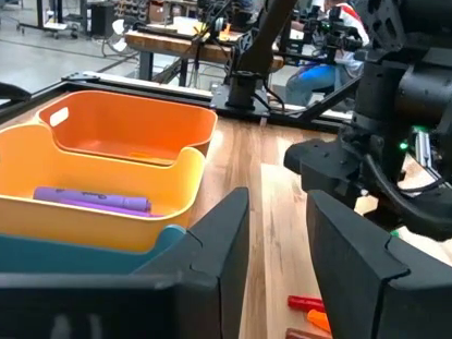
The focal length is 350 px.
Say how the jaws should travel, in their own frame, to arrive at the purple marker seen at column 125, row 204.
left by 144 mm, down by 128 mm, forward by 227 mm

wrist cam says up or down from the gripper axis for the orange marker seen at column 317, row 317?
down

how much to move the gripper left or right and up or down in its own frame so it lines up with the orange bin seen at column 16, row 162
left by 264 mm, down by 90 mm

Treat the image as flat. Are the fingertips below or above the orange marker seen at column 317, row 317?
above

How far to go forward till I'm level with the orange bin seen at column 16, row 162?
approx. 247 mm

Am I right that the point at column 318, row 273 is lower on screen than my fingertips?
yes

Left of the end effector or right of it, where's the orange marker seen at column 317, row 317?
right

